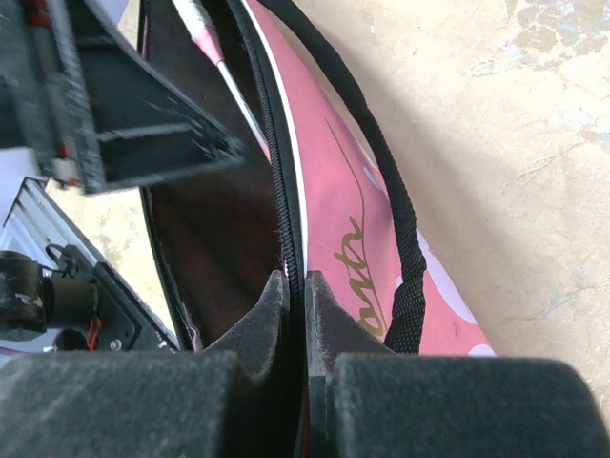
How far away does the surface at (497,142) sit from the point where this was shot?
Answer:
12.5 inches
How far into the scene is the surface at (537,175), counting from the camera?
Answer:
11.8 inches
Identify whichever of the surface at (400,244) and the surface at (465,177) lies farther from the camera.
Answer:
The surface at (465,177)
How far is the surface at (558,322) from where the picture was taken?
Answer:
11.0 inches
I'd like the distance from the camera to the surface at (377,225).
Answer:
7.3 inches
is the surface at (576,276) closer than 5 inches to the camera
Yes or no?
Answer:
No
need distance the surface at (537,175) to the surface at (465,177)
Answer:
2.0 inches
